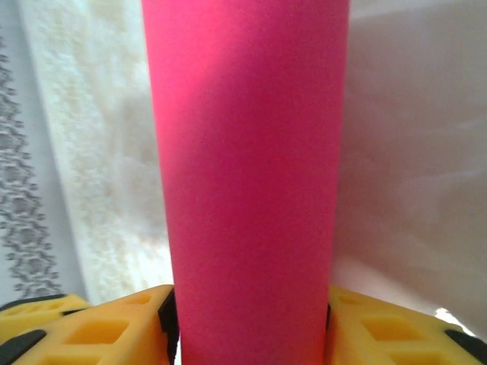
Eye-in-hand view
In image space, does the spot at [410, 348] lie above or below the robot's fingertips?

below

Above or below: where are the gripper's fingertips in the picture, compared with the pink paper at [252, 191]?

below

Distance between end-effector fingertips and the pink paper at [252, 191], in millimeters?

47mm

